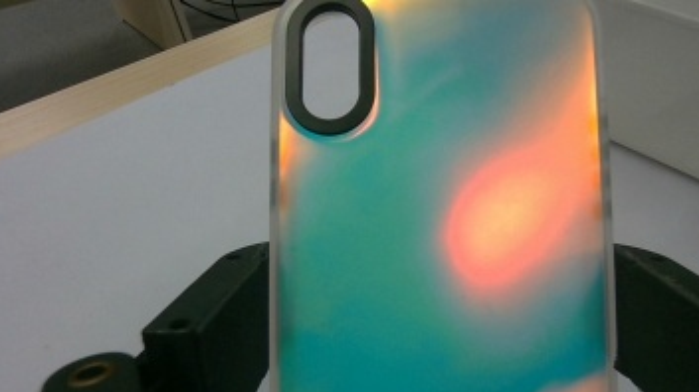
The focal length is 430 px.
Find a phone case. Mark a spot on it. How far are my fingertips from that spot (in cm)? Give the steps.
Where the fingertips would meet: at (440, 266), depth ≈ 11.4 cm
Phone case: at (440, 377), depth ≈ 7.6 cm
Ahead = object depth - fingertip depth = 7.6 - 11.4 = -3.8 cm
Right of the fingertips ≈ -0.3 cm
Down from the fingertips ≈ 1.7 cm
Total distance = sqrt(ahead^2 + right^2 + down^2) = sqrt((-3.8)^2 + (-0.3)^2 + 1.7^2) = 4.2 cm
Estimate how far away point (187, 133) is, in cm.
31.1
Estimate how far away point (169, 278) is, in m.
0.232
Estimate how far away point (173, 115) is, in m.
0.323
